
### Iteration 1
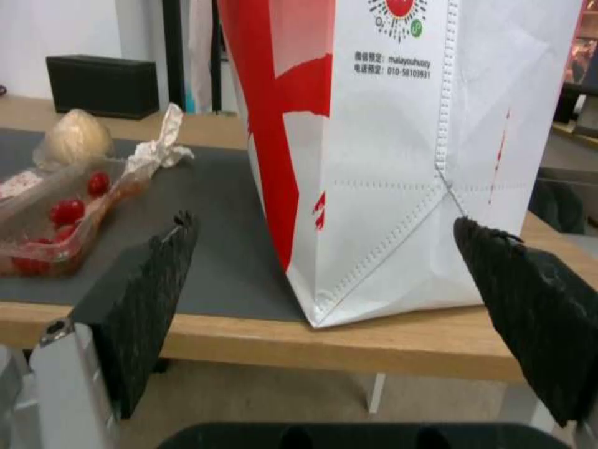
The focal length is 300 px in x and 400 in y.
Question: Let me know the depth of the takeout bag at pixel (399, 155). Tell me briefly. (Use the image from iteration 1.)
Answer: The takeout bag at pixel (399, 155) sits about 9.9 inches away.

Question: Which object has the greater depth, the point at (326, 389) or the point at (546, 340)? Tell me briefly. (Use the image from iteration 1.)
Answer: The farther one is the point at (326, 389).


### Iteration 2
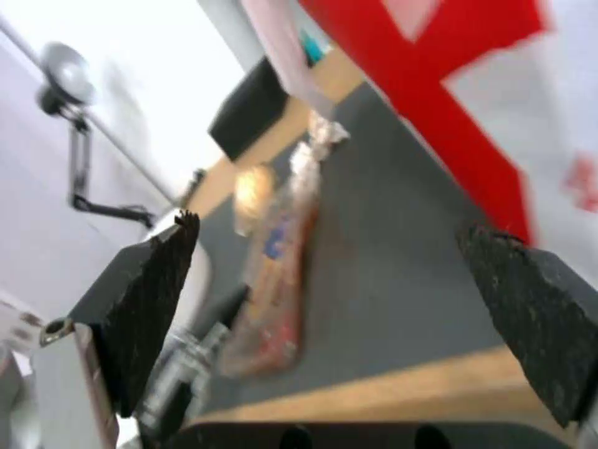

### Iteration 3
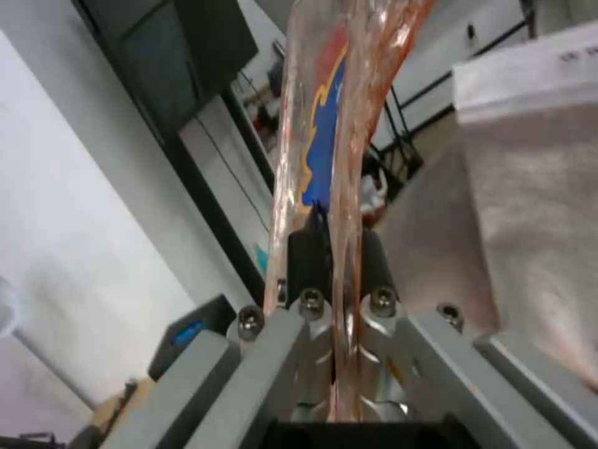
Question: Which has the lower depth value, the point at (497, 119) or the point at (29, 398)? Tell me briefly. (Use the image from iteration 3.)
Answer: It looks like the point at (497, 119) is nearer.

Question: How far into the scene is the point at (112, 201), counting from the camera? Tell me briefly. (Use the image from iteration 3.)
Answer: Looks like 27.8 inches.


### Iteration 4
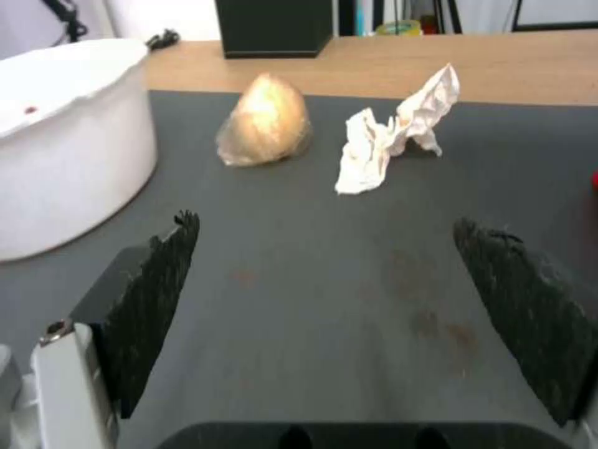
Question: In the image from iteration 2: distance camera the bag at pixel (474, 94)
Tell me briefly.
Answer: About 5.6 inches from the camera.

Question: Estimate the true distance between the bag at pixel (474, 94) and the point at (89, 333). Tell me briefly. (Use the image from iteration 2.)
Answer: Looks like 6.4 inches.


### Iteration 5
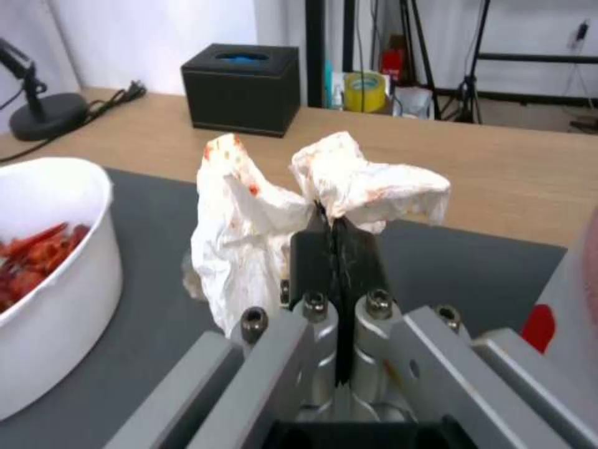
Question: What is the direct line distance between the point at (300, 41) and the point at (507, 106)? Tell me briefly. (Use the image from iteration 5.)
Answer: I'd say 87.6 inches.

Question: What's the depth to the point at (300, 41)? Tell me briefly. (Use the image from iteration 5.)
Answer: Estimated at 33.5 inches.

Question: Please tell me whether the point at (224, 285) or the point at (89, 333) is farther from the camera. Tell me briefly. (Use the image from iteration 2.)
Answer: The point at (224, 285) is the farther one.

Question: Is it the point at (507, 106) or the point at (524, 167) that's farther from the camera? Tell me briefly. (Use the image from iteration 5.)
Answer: It's the point at (507, 106).

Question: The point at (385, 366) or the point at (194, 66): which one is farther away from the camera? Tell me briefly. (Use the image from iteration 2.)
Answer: The point at (194, 66).

